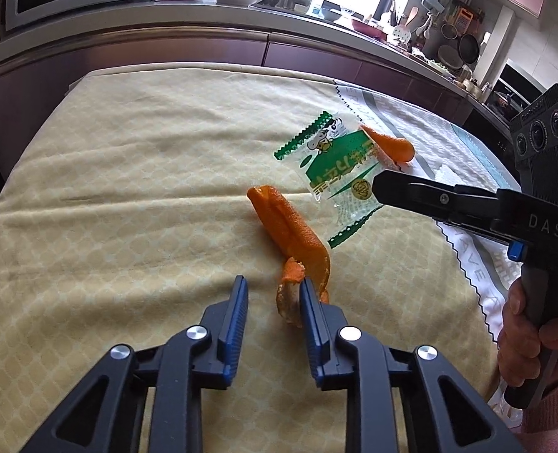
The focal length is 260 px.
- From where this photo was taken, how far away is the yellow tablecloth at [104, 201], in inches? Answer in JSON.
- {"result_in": 5.2}
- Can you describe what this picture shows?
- A black gripper reaches toward curled orange-brown pieces on a yellowish cloth-covered table, while a hand at the right holds another black tool near a green and clear wrapper.
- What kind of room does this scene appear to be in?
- It appears to be a kitchen, with a counter and hanging pans in the background.
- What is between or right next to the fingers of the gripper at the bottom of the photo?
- A curled orange-brown piece that looks like peel is at the tip of the gripper's right finger.
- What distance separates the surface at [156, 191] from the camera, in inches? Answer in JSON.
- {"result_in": 5.8}
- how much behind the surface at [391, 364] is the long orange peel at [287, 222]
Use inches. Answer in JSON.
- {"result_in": 2.8}
